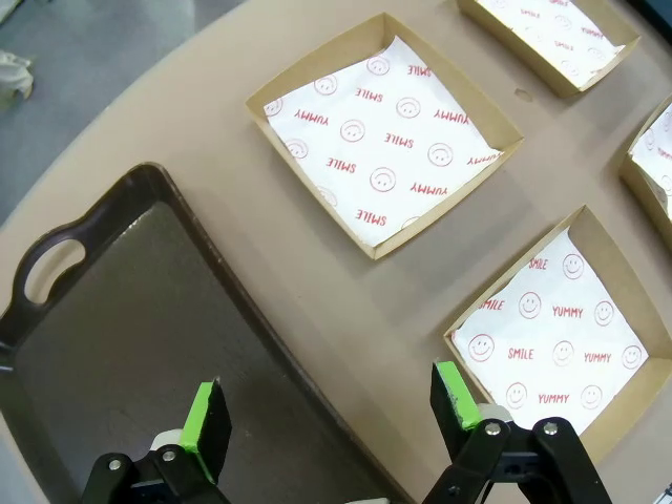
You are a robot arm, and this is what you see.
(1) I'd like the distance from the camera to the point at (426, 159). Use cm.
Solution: 25.0 centimeters
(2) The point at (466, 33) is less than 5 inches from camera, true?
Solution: nope
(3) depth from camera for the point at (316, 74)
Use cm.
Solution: 26.0 centimeters
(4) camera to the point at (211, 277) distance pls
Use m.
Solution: 0.250 meters
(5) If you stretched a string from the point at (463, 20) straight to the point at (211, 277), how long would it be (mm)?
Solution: 292 millimeters
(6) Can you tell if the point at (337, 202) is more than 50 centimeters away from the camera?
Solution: nope
